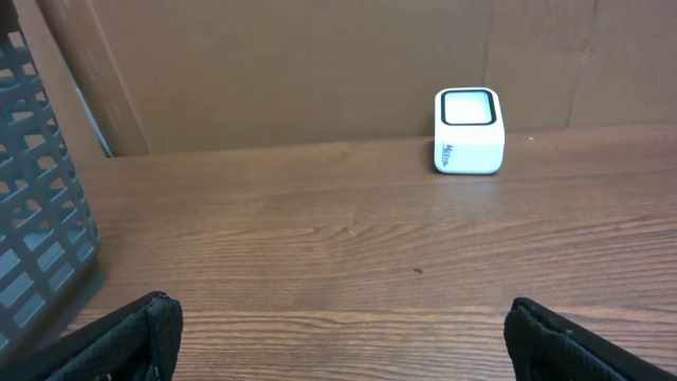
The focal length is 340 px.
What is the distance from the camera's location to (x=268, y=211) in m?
0.453

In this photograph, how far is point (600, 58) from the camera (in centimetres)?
52.4

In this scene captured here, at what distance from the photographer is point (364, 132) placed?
0.633 meters

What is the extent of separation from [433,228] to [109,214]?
448mm

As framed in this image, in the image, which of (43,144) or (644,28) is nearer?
(43,144)

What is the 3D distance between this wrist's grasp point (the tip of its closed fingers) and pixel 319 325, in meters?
0.213

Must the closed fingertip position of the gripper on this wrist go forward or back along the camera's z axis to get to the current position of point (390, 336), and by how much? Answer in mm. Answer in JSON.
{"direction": "forward", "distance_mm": 181}

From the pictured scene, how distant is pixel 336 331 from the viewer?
285 millimetres

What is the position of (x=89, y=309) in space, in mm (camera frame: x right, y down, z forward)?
(-246, 116, 334)

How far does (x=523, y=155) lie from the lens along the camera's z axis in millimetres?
514

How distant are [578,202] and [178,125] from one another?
0.677 m

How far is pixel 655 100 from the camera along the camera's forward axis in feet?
1.793

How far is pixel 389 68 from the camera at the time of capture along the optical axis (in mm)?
567

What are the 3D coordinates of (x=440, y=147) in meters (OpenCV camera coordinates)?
(0.137, -0.060, 0.469)

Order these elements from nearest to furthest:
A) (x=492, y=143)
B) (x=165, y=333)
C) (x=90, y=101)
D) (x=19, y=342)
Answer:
(x=165, y=333) → (x=19, y=342) → (x=492, y=143) → (x=90, y=101)

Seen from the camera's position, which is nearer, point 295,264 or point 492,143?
point 295,264

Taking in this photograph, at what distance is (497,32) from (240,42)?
41.2cm

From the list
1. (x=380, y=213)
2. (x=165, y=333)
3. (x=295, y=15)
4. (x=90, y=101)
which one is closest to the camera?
(x=165, y=333)

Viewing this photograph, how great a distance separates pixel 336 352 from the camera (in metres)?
0.269

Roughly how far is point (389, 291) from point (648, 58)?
1.818 feet

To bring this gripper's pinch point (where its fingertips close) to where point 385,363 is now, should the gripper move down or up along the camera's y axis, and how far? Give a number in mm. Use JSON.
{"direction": "down", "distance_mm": 95}

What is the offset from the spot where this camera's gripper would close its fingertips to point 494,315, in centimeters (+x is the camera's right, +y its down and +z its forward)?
(12.9, 6.9, 18.7)

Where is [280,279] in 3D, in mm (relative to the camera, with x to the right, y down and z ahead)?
(-59, 88, 343)

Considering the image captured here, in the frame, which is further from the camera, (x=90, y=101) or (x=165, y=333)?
(x=90, y=101)

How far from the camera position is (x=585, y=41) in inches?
20.24

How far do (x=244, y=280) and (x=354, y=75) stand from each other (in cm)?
38.9

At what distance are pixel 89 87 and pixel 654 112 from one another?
3.328ft
